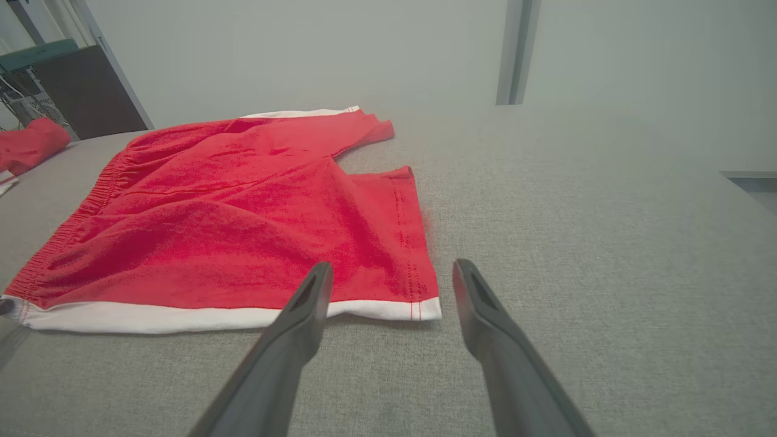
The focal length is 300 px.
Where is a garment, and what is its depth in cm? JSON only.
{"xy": [225, 204], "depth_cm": 23.7}
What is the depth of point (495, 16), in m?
0.607
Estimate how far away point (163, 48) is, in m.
0.708
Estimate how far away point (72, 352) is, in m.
0.191
